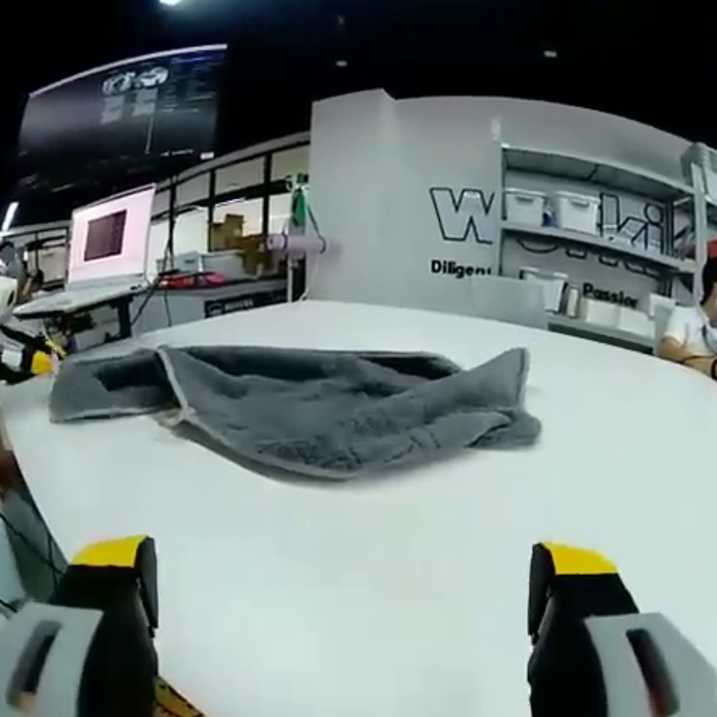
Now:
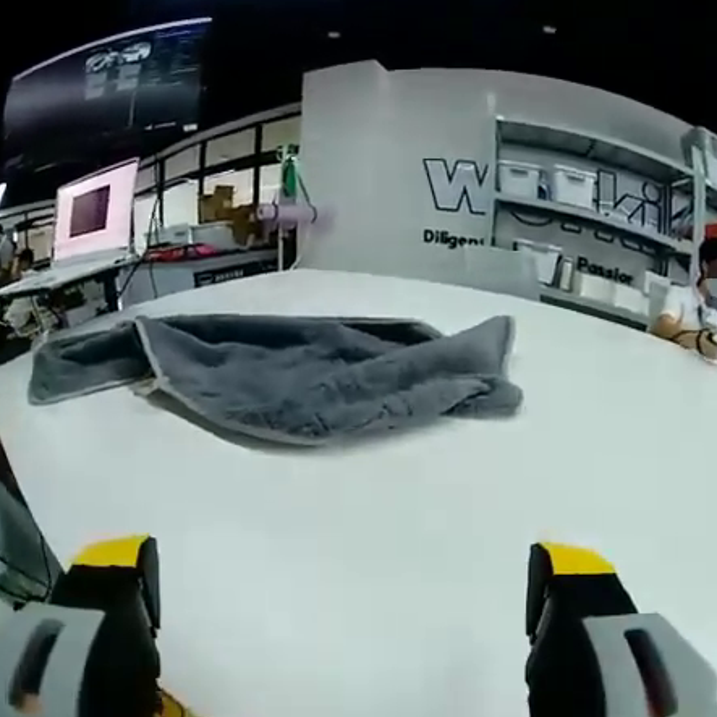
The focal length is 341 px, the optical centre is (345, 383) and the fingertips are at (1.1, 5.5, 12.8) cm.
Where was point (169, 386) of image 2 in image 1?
[195, 417]
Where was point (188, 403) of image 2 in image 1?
[216, 435]
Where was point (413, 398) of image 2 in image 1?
[439, 432]
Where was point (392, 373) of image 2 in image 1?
[417, 407]
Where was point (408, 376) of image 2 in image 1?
[432, 410]
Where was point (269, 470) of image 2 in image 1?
[295, 501]
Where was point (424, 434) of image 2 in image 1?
[448, 466]
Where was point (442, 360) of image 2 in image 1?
[463, 394]
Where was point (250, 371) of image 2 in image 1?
[274, 404]
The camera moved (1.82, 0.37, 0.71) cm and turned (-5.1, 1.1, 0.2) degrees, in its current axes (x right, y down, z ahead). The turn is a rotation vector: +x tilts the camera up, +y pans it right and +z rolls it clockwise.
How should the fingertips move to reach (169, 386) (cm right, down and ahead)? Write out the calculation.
Same point in image 1: (195, 417)
Lens distortion: too large to triangulate
Depth ≈ 30.0 cm
Right of the camera ≈ -17.1 cm
Down from the camera ≈ 0.2 cm
From the fingertips = (right, down, depth) - fingertips = (-17.1, 0.2, 30.0) - (1.1, 5.5, 12.8) = (-18.2, -5.3, 17.2) cm
Between the fingers? no
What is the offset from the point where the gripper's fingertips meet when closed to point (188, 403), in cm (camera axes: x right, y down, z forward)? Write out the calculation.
Same point in image 1: (216, 435)
Lens distortion: too large to triangulate
Depth ≈ 28.9 cm
Right of the camera ≈ -14.3 cm
Down from the camera ≈ 1.8 cm
From the fingertips = (right, down, depth) - fingertips = (-14.3, 1.8, 28.9) - (1.1, 5.5, 12.8) = (-15.4, -3.7, 16.1) cm
Between the fingers? no
